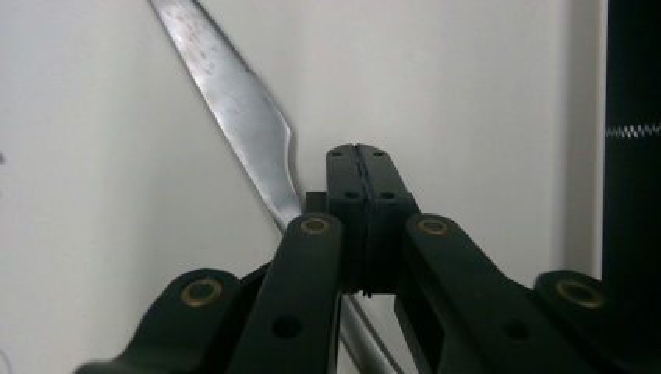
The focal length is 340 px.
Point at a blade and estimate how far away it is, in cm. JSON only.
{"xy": [247, 112], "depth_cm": 12.1}
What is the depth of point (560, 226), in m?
0.124
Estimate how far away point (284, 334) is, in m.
0.053
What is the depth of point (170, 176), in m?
0.120
